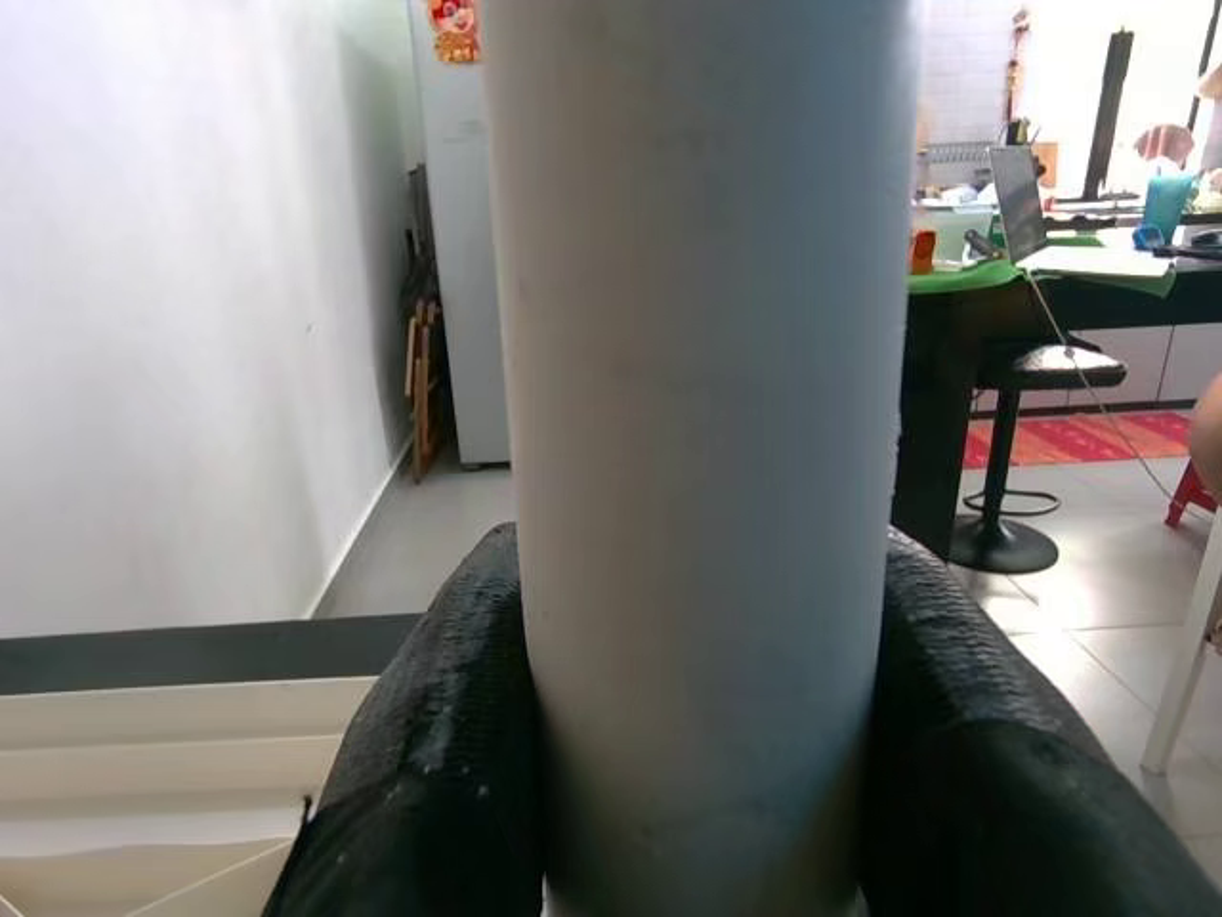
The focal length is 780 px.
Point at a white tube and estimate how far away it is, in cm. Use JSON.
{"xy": [701, 157], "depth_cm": 5.2}
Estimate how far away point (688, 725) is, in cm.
6.0
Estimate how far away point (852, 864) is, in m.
0.067
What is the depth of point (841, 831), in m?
0.065
